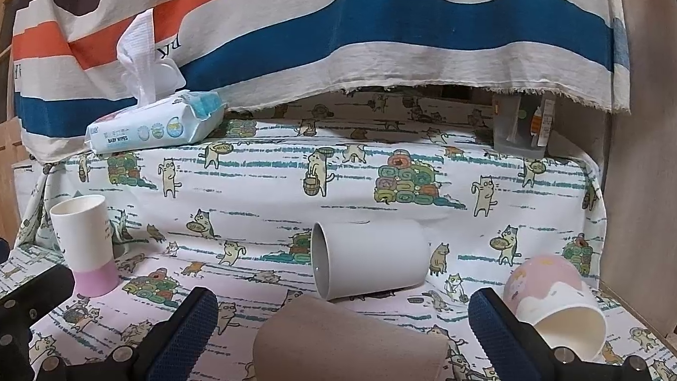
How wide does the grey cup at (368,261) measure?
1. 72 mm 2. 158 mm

1

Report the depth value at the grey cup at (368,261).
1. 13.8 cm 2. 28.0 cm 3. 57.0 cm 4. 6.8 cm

2

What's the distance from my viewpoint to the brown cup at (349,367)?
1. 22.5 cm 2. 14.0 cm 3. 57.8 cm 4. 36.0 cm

2

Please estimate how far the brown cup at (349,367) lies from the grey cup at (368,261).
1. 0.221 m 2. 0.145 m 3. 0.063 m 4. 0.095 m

2

